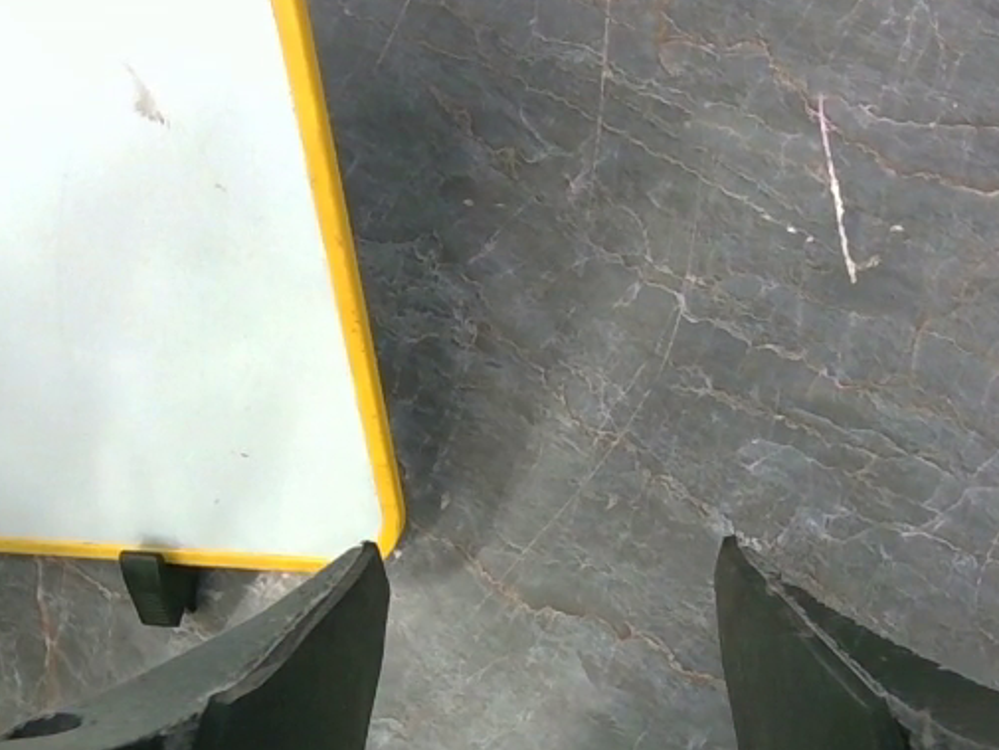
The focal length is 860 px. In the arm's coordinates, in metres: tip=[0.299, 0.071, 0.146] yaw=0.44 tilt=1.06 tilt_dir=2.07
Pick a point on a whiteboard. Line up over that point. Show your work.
Whiteboard: pixel (54, 371)
Spot straight below the gripper: (603, 587)
Gap right in the picture ~ -0.153 m
Gap up in the picture ~ 0.061 m
Picture right, in the arm's axes = (cos(yaw), sin(yaw)) = (cos(0.44), sin(0.44)) = (0.905, 0.426)
Picture up, in the arm's axes = (-sin(yaw), cos(yaw)) = (-0.426, 0.905)
Move = gap right * picture right + gap up * picture up = -0.153 * (0.905, 0.426) + 0.061 * (-0.426, 0.905) = (-0.164, -0.010) m
New position = tip + move = (0.299, 0.071) + (-0.164, -0.010) = (0.135, 0.061) m
Length of the move = sqrt((-0.164)**2 + (-0.010)**2) = 0.164 m
Lined up to begin with (within 0.02 m)? 0.164 >= 0.02, so no
